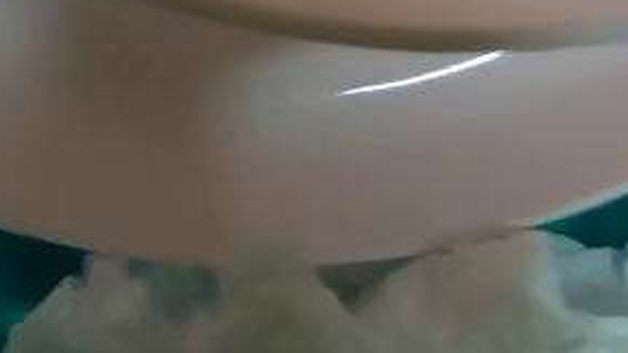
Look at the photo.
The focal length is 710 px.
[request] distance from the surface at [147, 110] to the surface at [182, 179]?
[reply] Just about 0.010 m.
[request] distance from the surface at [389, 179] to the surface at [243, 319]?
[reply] Just about 0.024 m.
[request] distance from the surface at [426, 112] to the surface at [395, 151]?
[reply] Just about 0.006 m.
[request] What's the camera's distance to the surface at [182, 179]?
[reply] The camera is 0.084 m from the surface at [182, 179].
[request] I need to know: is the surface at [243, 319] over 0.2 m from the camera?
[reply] no
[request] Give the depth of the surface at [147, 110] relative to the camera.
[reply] It's roughly 0.084 m from the lens.
